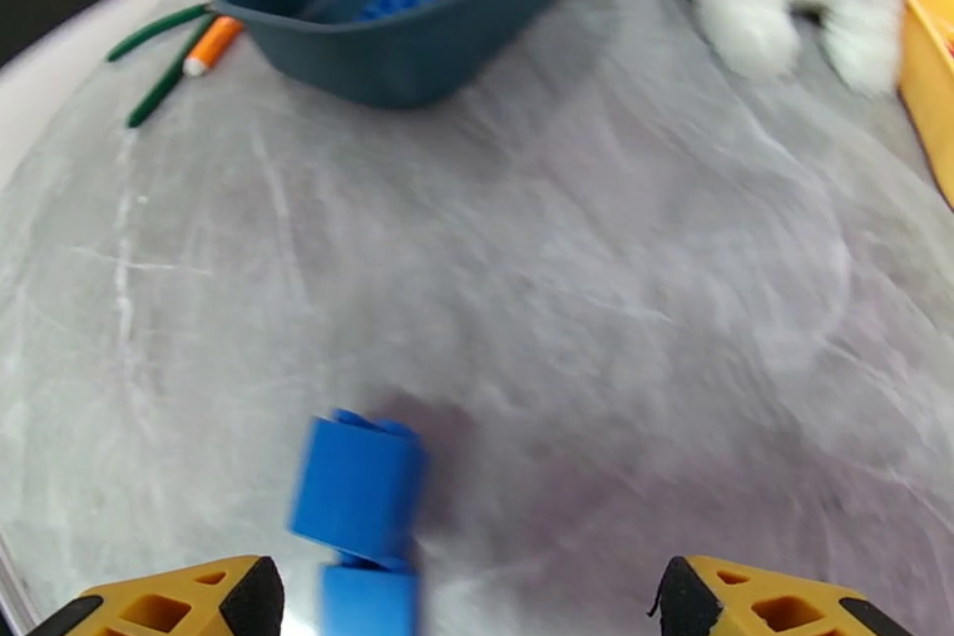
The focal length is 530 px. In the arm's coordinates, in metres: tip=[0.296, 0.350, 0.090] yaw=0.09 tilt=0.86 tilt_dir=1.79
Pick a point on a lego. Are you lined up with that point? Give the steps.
Lego: pixel (366, 605)
Going straight down, the gripper lands at: (508, 561)
Error right in the picture ≈ -0.045 m
Error up in the picture ≈ -0.016 m
Picture right, in the arm's axes = (cos(yaw), sin(yaw)) = (cos(0.09), sin(0.09)) = (0.996, 0.090)
Picture up, in the arm's axes = (-sin(yaw), cos(yaw)) = (-0.090, 0.996)
Move = error right × picture right + error up × picture up = -0.045 × (0.996, 0.090) + (-0.016) × (-0.090, 0.996) = (-0.043, -0.020) m
Target = tip + move = (0.296, 0.350) + (-0.043, -0.020) = (0.253, 0.330) m
Distance to move = √((-0.043)² + (-0.020)²) = 0.047 m
Lined up (within 0.02 m)? 0.047 ≥ 0.02, so no
